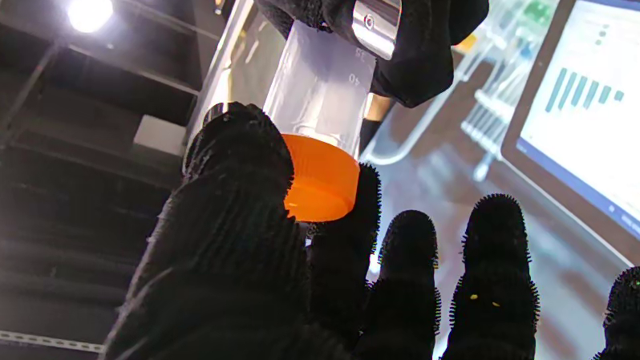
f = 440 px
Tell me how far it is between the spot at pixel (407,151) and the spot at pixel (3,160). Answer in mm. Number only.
3105

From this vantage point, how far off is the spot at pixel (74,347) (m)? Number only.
2.178

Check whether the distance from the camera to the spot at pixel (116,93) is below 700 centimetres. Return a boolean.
true

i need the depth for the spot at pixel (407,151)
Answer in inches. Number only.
40.3

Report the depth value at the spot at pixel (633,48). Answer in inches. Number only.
25.3

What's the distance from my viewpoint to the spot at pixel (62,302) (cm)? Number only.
237.1

